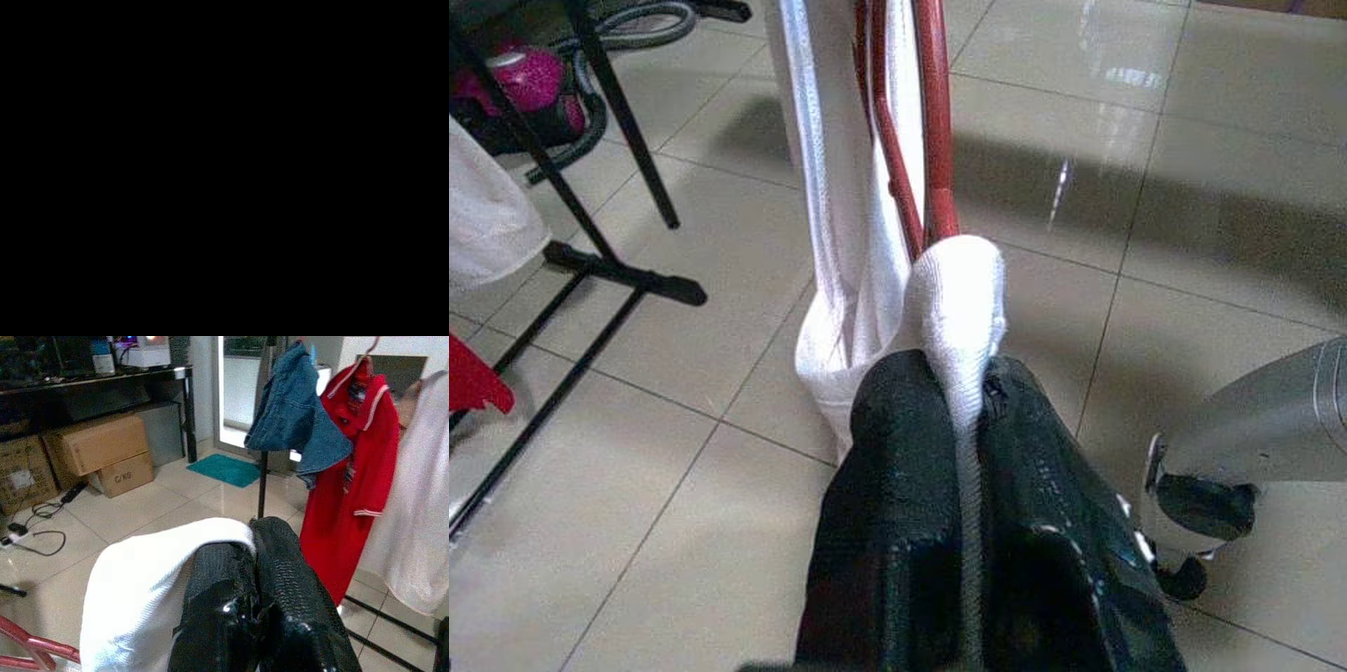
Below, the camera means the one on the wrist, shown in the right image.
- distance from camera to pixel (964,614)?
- 2.7in.
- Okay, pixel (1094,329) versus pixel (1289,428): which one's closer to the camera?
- Pixel (1289,428).
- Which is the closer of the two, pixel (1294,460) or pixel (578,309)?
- Pixel (1294,460).
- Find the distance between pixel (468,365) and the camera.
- 30.4in.
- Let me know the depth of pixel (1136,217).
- 46.7in.
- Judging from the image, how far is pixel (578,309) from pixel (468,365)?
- 12.9in.
